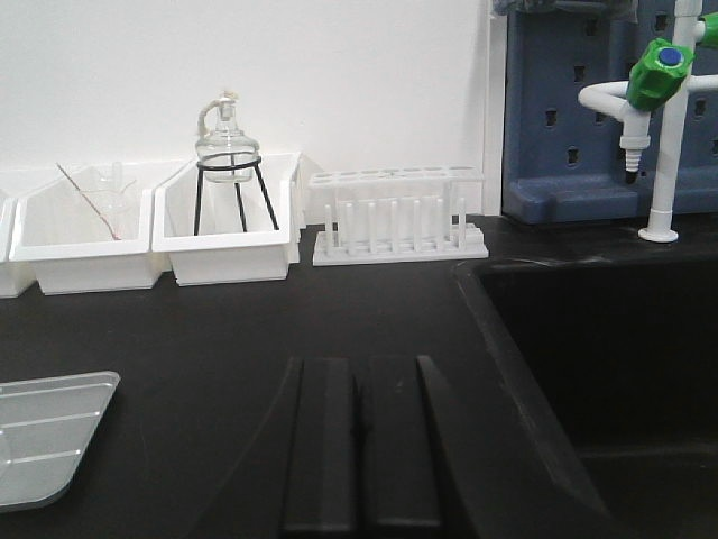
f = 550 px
### Which object has the greater depth, the black sink at pixel (606, 372) or the surface at (457, 501)?
I think the black sink at pixel (606, 372).

### How far off is the silver tray at pixel (45, 431) from whoever took this picture? Measure in cm.
That's 41.0 cm.

### Along the viewing direction, how far away is the surface at (148, 282)? Measure in cm.
Its depth is about 65.6 cm.

